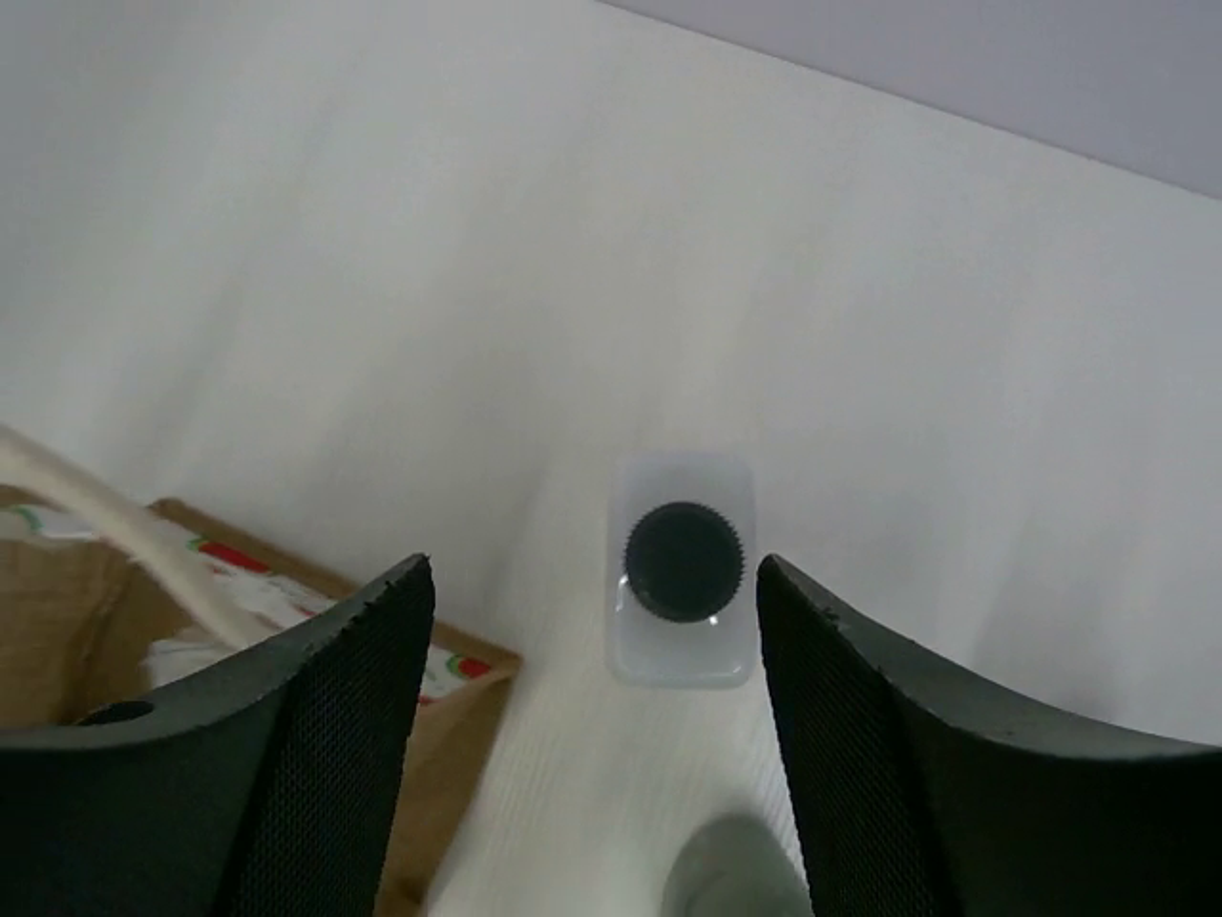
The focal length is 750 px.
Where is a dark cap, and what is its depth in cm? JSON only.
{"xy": [684, 566], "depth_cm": 21.3}
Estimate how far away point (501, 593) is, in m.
0.391
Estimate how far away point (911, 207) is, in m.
0.427
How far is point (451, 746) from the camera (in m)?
0.371
